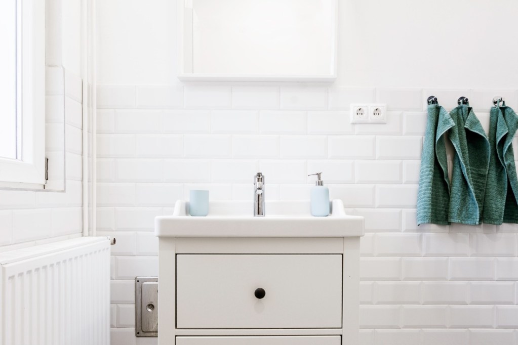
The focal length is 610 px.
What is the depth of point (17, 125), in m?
2.046
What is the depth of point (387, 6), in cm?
241.9
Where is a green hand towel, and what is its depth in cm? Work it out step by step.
Position in the image: (434, 169)
Edge pixels: (431, 222), (437, 104)
Size in pixels = √((437 - 431)² + (222 - 104)²) = 118 px
True size ≈ 45.4 cm
Depth = focal length · true size / size in pixels = 610 · 45.4 / 118 = 234.7 cm
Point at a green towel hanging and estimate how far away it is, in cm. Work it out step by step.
Position in the image: (468, 167)
Edge pixels: (468, 104), (468, 223)
Size in pixels = 223 - 104 = 119 px
True size ≈ 45.8 cm
Depth = focal length · true size / size in pixels = 610 · 45.8 / 119 = 234.8 cm
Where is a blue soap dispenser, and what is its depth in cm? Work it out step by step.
Position in the image: (319, 198)
Edge pixels: (318, 173), (320, 216)
Size in pixels = √((320 - 318)² + (216 - 173)²) = 43 px
True size ≈ 16.1 cm
Depth = focal length · true size / size in pixels = 610 · 16.1 / 43 = 228.4 cm
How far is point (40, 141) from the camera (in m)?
2.091
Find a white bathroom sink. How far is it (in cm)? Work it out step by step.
Position in the image: (259, 226)
Edge pixels: (155, 221), (363, 220)
Size in pixels = √((363 - 155)² + (221 - 220)²) = 208 px
True size ≈ 65.5 cm
Depth = focal length · true size / size in pixels = 610 · 65.5 / 208 = 192.1 cm
